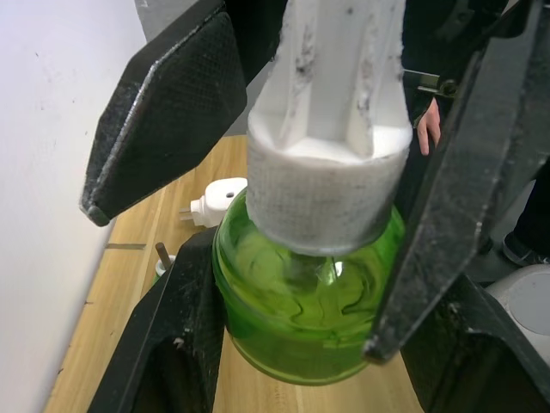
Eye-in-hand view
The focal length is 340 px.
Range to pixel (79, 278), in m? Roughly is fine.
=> Close to 0.33 meters.
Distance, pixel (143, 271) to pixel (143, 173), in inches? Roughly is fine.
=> Roughly 12 inches.
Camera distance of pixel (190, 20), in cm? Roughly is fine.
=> Pixel (190, 20) sits about 6 centimeters away.
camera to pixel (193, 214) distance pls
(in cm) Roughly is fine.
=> I'd estimate 36 centimeters.
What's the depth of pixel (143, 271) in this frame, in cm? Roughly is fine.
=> Looks like 34 centimeters.
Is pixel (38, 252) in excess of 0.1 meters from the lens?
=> yes
